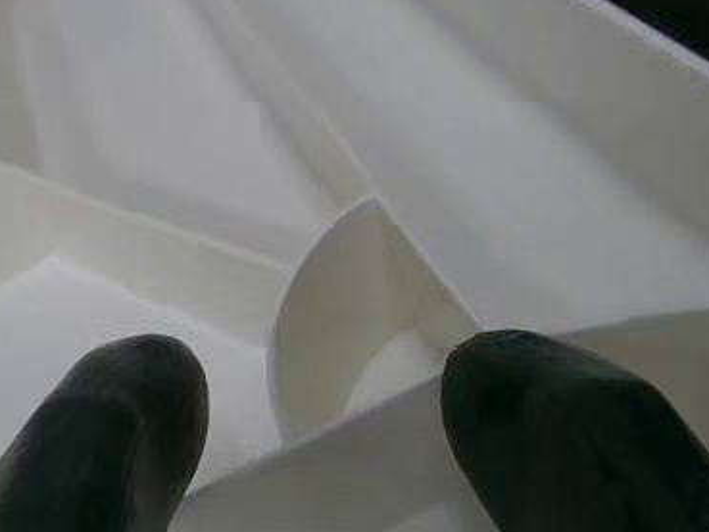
**Question:** Can you tell how far the spot at pixel column 506, row 481 is from the camera?
[A] 0.051 metres
[B] 0.088 metres
**Answer:** B

**Question:** Can you tell me which is farther away, the spot at pixel column 485, row 169 or the spot at pixel column 62, row 519?
[A] the spot at pixel column 485, row 169
[B] the spot at pixel column 62, row 519
**Answer:** A

**Question:** What is the true 3D distance from the spot at pixel column 212, row 47 to the spot at pixel column 506, row 481?
[A] 0.164 metres
[B] 0.777 metres
[C] 0.075 metres
[D] 0.357 metres
**Answer:** A

**Question:** The spot at pixel column 396, row 529 closer than the spot at pixel column 33, row 444?
[A] No
[B] Yes
**Answer:** A

**Question:** The spot at pixel column 212, row 47 is further than the spot at pixel column 281, row 162 by how much?
[A] 0.019 metres
[B] 0.038 metres
**Answer:** B

